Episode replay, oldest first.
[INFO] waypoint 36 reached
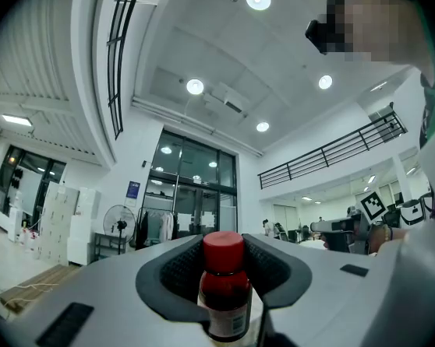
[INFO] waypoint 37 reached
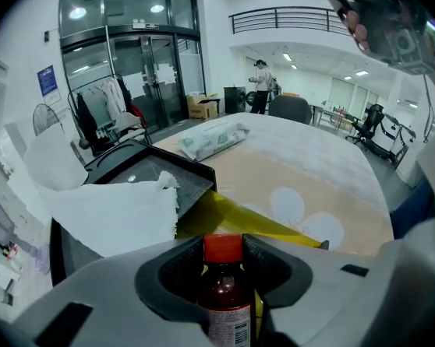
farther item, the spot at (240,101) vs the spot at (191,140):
The spot at (240,101).
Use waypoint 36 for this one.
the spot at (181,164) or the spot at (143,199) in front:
The spot at (143,199).
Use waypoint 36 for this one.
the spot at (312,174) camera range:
3.77m.
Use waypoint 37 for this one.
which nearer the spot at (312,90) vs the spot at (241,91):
The spot at (241,91).
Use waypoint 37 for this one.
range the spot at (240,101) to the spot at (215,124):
4.03m.
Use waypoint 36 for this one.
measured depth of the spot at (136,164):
3.12m.
